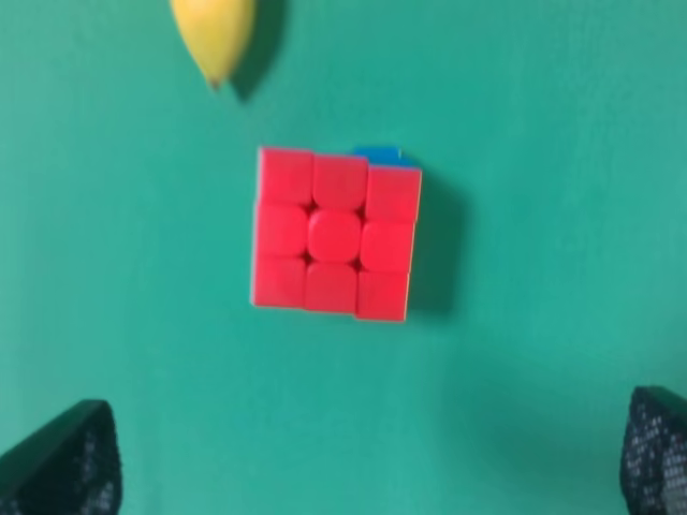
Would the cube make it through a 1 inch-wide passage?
No
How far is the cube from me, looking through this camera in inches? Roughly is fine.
9 inches
